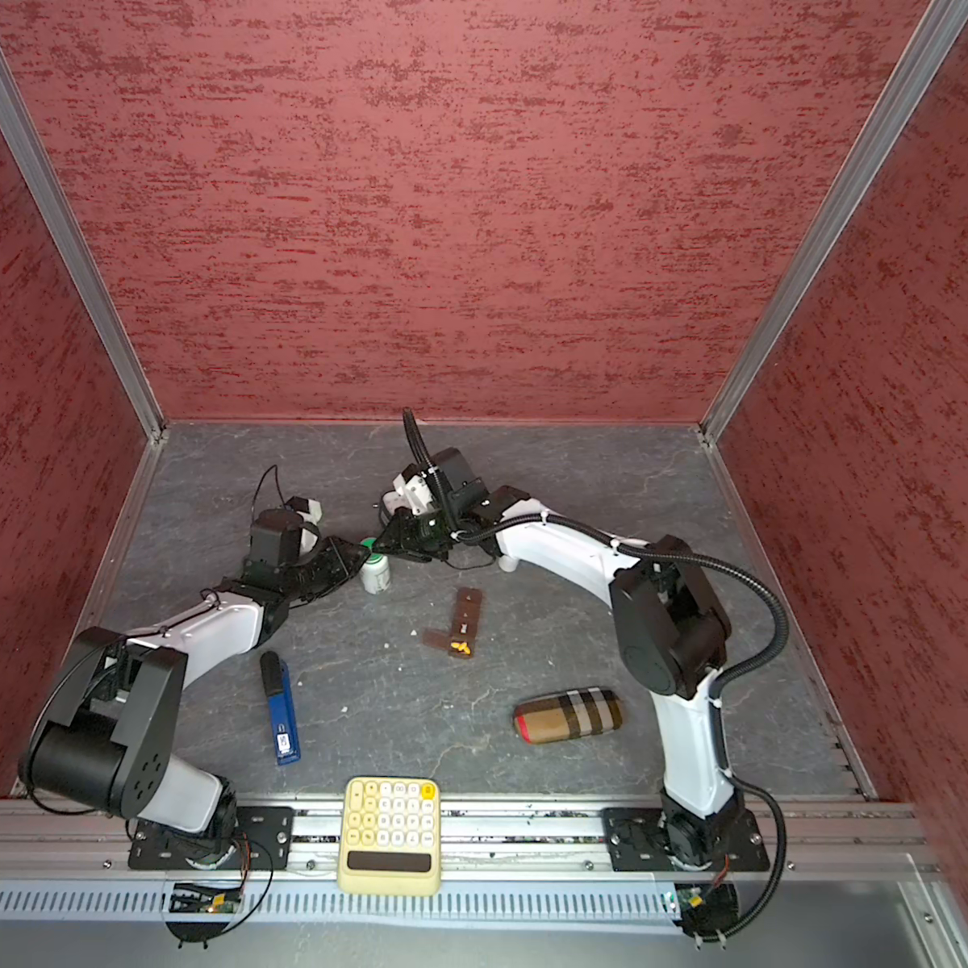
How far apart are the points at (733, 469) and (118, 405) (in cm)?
125.8
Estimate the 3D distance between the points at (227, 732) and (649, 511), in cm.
82.7
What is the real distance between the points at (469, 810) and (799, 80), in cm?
107.3
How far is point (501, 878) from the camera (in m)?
0.737
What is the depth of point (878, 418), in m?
0.837
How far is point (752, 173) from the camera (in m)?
0.866
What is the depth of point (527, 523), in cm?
66.7
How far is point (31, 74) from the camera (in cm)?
78.2
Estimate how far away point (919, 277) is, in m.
0.766
